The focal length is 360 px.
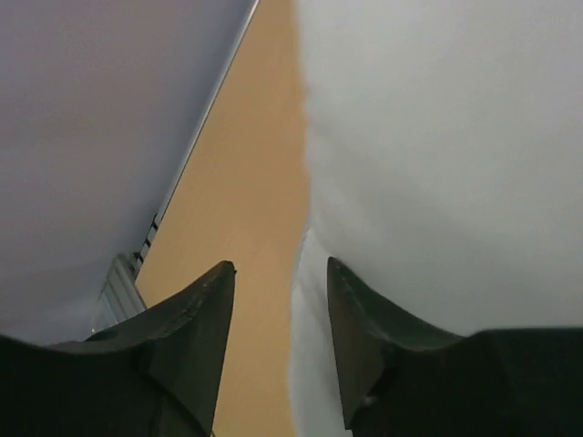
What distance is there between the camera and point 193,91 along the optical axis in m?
0.428

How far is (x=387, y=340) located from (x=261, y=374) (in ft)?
0.955

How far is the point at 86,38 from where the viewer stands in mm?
331

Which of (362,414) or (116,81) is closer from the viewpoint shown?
(362,414)

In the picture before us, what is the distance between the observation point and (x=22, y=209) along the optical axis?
1.292 feet

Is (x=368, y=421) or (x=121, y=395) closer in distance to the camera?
(x=121, y=395)

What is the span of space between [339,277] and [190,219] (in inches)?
12.54

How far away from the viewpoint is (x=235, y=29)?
39.8 cm

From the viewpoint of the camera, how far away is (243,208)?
0.353 meters

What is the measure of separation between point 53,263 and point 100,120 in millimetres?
206

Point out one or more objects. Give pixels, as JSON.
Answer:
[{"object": "pillow", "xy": [437, 137]}]

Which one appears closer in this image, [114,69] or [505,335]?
[505,335]

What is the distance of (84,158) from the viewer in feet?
1.311

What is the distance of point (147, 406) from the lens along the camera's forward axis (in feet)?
0.210

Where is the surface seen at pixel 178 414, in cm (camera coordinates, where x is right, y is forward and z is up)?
(-2.6, 8.0, -4.3)

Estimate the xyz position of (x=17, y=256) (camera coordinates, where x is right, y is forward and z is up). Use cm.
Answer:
(-32.8, 42.4, -4.2)

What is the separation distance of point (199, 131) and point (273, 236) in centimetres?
18.9

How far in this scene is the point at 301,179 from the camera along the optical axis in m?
0.308
